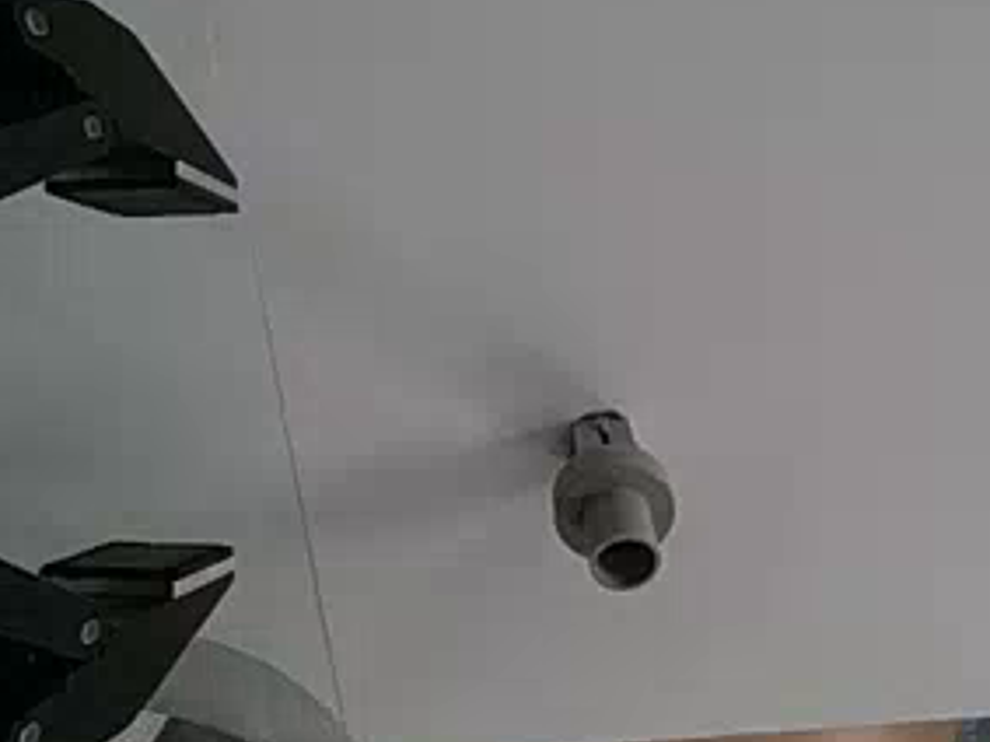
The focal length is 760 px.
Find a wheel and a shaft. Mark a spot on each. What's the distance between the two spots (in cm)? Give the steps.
Wheel: pixel (271, 705), depth ≈ 31.6 cm
Shaft: pixel (620, 509), depth ≈ 38.4 cm
Gap across the image ≈ 16.8 cm
Depth gap = 38.4 - 31.6 = 6.8 cm
Total distance = sqrt(gap across the image^2 + depth gap^2) = sqrt(16.8^2 + 6.8^2) = 18.1 cm
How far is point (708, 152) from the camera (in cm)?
41.4
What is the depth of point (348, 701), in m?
0.575
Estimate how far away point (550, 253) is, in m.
0.432
